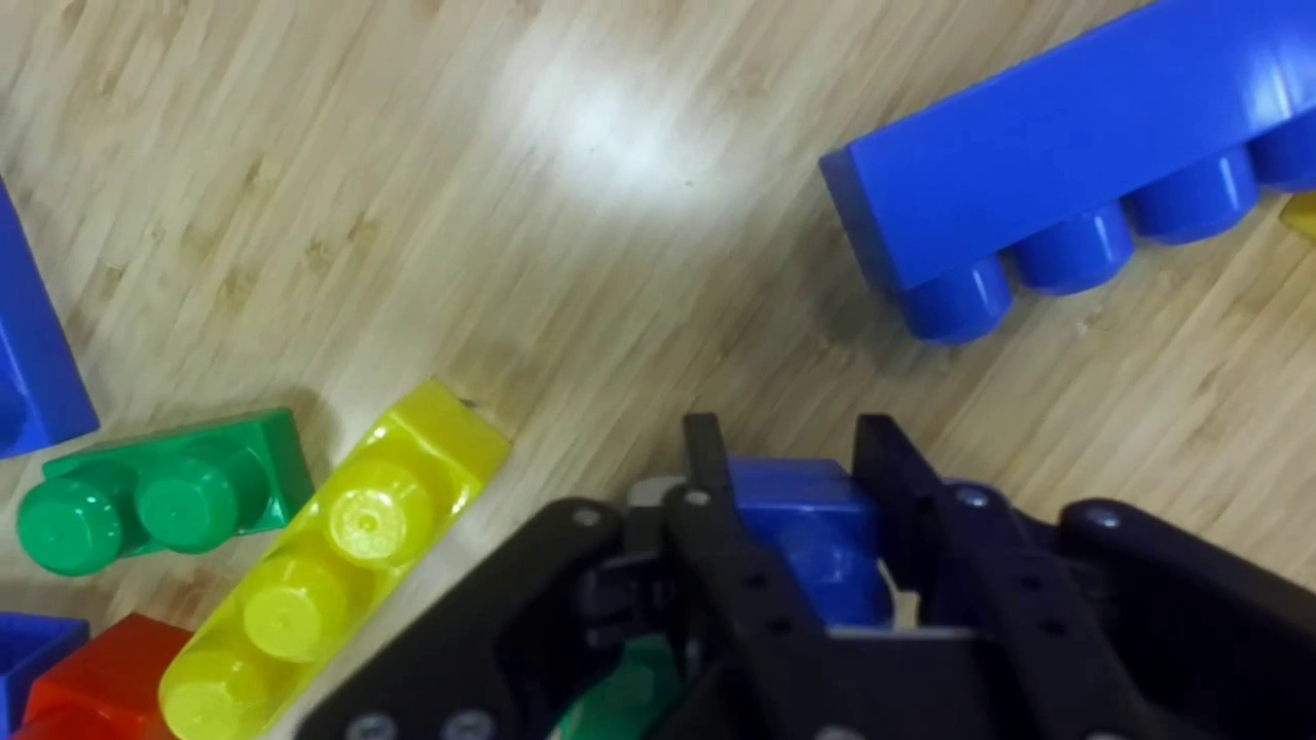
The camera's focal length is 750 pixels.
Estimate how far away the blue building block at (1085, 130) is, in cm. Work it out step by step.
True size ≈ 4.9 cm
Endpoints: (1051, 50), (1129, 231)
Apparent size = √((1129 − 1051)² + (231 − 50)²) = 197 px
Depth = focal length × true size / apparent size = 750 × 4.9 / 197 = 18.7 cm
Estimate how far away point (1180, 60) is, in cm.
17.1
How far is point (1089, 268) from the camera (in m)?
0.183
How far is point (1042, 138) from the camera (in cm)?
17.4
